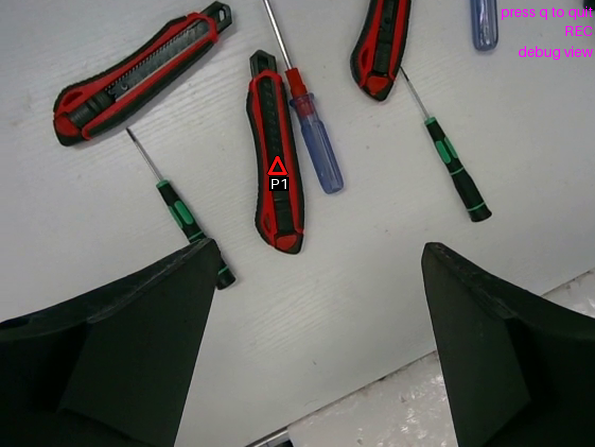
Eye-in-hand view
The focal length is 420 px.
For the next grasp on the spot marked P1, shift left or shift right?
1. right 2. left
2. left
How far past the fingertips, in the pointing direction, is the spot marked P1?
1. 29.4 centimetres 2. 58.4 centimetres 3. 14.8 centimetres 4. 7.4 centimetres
3. 14.8 centimetres
